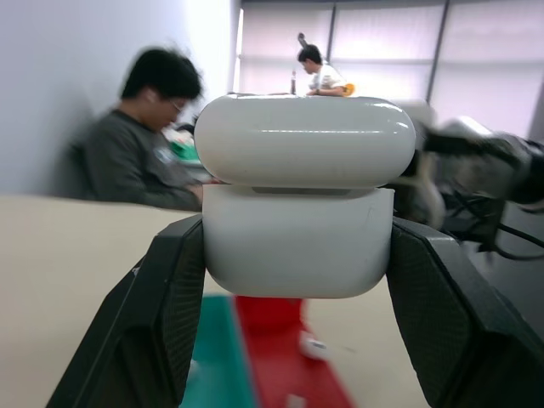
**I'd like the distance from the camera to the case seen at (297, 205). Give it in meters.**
That's 0.086 meters.

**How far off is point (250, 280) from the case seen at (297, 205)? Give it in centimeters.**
2.4 centimeters or so.

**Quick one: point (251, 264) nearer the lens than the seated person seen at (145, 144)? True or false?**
True.

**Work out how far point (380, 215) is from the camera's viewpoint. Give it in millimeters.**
Approximately 86 millimeters.

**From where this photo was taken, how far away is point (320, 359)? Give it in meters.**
Point (320, 359) sits about 0.288 meters away.

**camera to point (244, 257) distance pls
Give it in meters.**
Maybe 0.089 meters.

